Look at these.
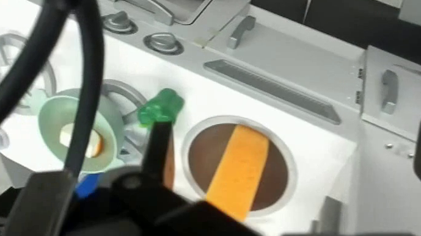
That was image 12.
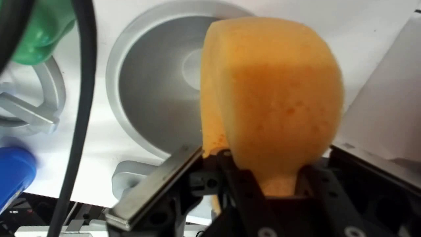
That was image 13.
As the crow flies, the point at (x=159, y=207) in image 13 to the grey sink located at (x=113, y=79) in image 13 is 150mm.
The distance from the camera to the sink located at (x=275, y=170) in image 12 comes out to 605mm.
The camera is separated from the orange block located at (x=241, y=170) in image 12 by 567mm.
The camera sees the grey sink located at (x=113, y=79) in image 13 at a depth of 207mm.
